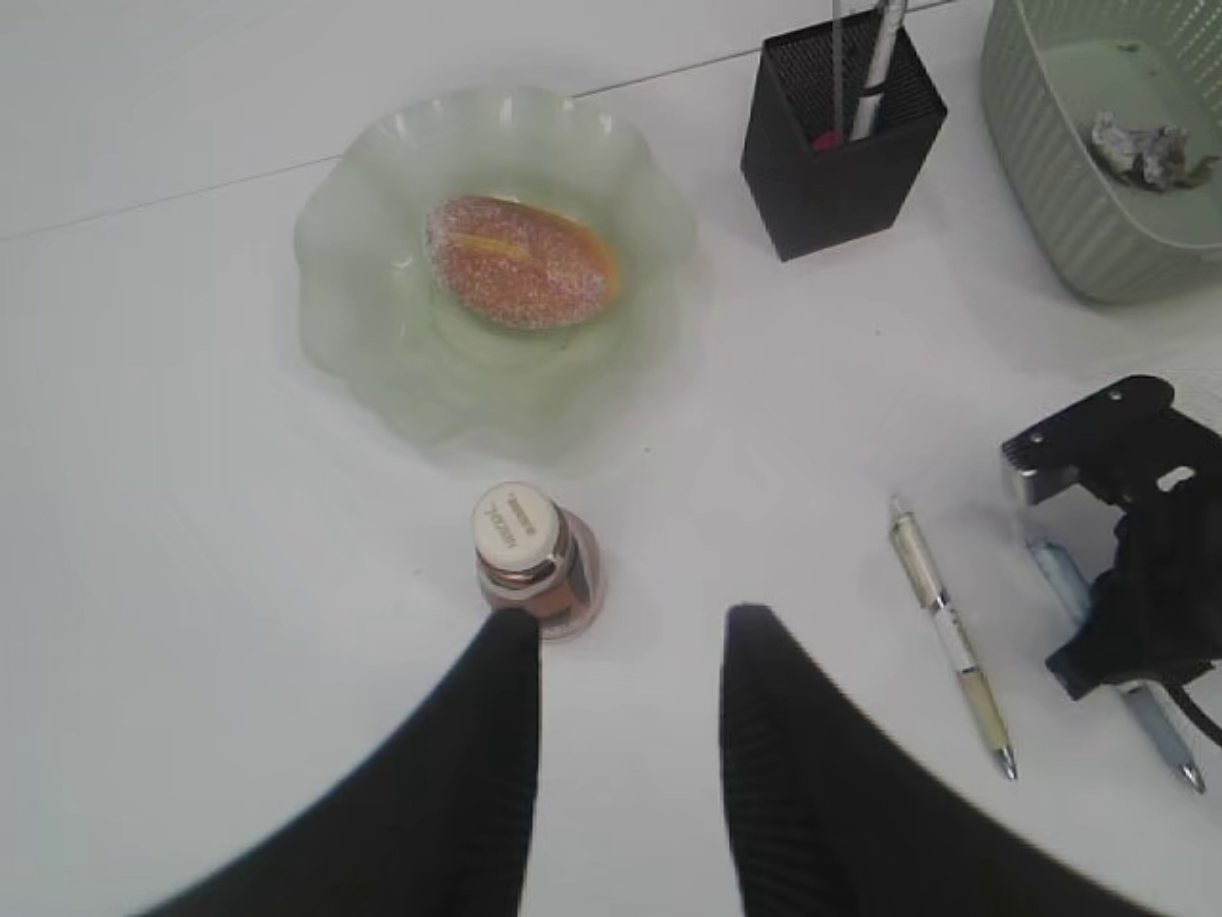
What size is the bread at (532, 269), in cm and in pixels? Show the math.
Real size ≈ 10.9 cm
Edge pixels: (426, 243), (617, 290)
Size in the image = √((617 − 426)² + (290 − 243)²) = 197 px
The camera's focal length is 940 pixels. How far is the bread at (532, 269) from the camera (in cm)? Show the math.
Depth = focal length × real size ÷ size in the image = 940 × 10.9 ÷ 197 = 52.0 cm
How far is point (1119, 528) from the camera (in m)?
0.385
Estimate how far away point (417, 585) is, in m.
0.506
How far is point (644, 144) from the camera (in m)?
0.529
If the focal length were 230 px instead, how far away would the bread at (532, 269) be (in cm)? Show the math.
Depth = focal length × real size ÷ size in the image = 230 × 10.9 ÷ 197 = 12.7 cm
